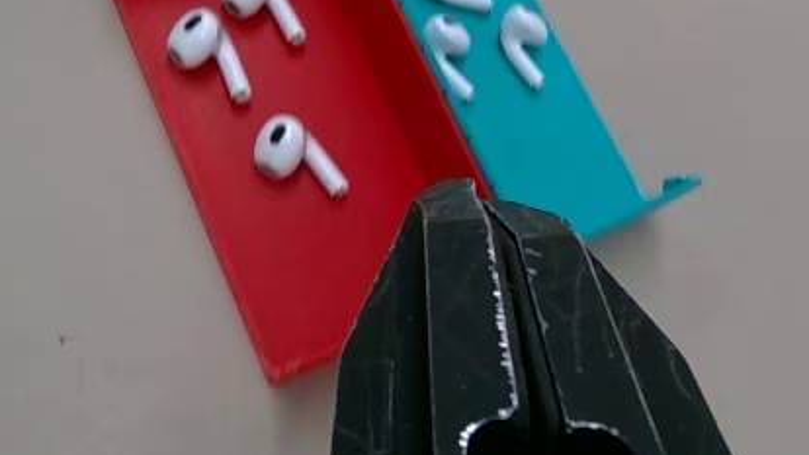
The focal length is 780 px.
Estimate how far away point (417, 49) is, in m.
0.235
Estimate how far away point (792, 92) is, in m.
0.322
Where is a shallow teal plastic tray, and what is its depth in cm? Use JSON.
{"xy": [546, 151], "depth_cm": 27.0}
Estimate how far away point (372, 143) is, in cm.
25.0
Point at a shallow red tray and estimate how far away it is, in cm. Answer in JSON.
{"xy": [299, 252], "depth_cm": 22.9}
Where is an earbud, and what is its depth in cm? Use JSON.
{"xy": [198, 41], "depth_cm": 23.3}
